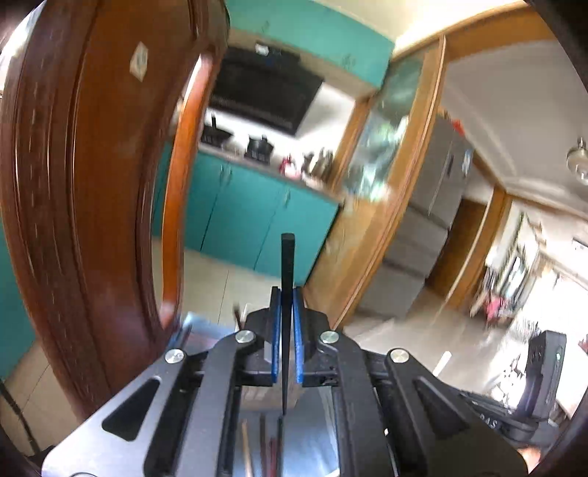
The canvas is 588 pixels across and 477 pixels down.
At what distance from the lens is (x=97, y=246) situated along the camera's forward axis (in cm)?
12.7

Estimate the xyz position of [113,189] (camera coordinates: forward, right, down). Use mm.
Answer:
(133, -129, -37)

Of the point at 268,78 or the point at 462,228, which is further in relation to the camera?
the point at 462,228

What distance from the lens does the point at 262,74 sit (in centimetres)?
143.1

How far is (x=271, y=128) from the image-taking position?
5.937 ft

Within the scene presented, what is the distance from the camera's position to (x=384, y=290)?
5.650ft

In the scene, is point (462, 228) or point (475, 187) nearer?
point (475, 187)

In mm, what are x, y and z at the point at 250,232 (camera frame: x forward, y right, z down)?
(1588, -241, -41)

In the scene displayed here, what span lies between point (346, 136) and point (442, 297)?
362.5 cm

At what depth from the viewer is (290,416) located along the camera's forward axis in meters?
0.303

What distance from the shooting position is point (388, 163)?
120.1 centimetres

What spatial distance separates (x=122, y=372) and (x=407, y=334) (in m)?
2.173

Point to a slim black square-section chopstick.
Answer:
(287, 279)

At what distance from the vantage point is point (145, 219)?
0.624 ft

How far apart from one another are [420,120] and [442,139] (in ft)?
2.398

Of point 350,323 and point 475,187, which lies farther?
point 475,187

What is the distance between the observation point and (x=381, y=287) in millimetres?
1709

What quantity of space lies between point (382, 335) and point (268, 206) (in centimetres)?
134.4
